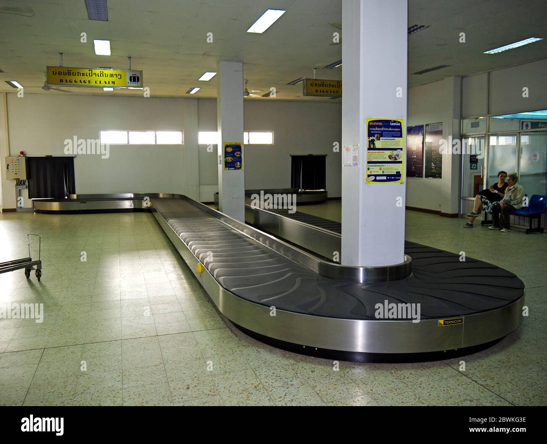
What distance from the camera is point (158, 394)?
3246 mm

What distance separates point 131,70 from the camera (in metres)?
10.4

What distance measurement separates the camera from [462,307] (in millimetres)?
3955

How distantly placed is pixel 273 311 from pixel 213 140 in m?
15.6

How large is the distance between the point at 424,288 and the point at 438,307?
23.3 inches

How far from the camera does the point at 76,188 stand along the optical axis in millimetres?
17219

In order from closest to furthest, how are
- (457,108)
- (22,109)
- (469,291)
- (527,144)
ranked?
(469,291) → (527,144) → (457,108) → (22,109)

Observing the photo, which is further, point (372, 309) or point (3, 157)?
point (3, 157)

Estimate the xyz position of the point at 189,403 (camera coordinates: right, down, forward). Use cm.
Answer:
(-59, 127, 312)

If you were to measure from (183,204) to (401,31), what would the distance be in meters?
11.1

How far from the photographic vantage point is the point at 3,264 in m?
6.25

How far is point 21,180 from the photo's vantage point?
1641 cm

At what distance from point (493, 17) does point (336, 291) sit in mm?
6428

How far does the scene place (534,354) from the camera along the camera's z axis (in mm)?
3932

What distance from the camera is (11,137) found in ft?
53.0

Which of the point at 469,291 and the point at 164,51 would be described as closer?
the point at 469,291

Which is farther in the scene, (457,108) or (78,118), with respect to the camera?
(78,118)

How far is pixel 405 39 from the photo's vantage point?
187 inches

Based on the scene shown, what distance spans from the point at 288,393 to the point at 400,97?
3.27 meters

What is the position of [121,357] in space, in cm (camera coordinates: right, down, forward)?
(-135, 120, 396)

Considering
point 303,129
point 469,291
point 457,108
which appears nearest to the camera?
point 469,291

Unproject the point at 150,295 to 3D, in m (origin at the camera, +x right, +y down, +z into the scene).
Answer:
(-1.63, 0.98, 5.93)

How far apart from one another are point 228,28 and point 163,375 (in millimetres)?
6991
